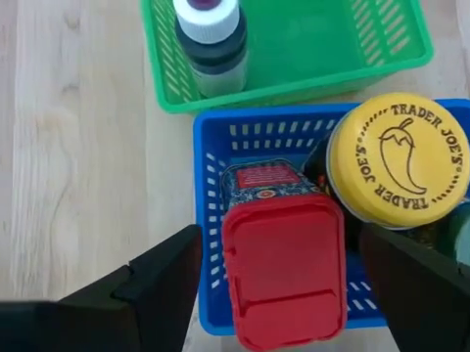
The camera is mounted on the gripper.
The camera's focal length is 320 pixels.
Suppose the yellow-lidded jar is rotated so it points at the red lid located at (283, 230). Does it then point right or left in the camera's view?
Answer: Left.
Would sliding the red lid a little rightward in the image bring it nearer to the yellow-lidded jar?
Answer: Yes.
